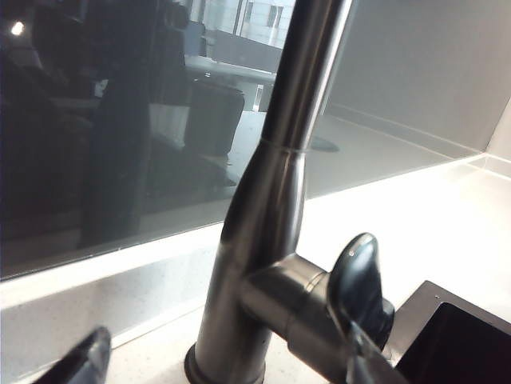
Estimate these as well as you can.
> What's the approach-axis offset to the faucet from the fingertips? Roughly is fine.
52mm
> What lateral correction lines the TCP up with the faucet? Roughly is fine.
Right by 33mm
